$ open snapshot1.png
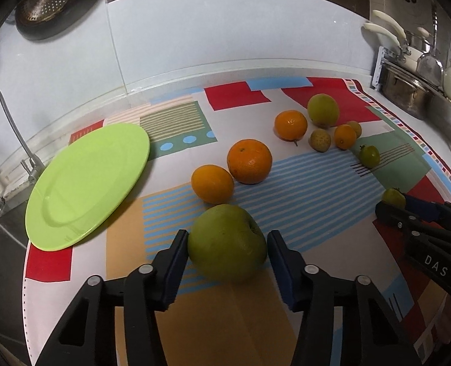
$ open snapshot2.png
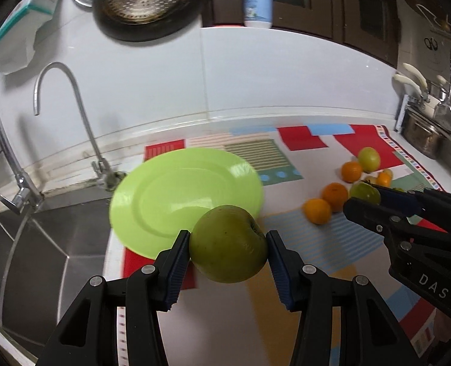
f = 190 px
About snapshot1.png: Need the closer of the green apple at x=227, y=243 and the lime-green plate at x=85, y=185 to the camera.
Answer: the green apple
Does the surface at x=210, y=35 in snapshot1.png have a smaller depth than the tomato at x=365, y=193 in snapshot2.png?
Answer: no
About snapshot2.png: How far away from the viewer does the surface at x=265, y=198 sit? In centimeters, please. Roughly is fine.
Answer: 26 centimeters
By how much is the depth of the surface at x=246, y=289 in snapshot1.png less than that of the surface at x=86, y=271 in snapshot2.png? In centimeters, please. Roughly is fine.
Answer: 8 centimeters
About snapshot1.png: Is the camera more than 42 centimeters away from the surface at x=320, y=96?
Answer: no
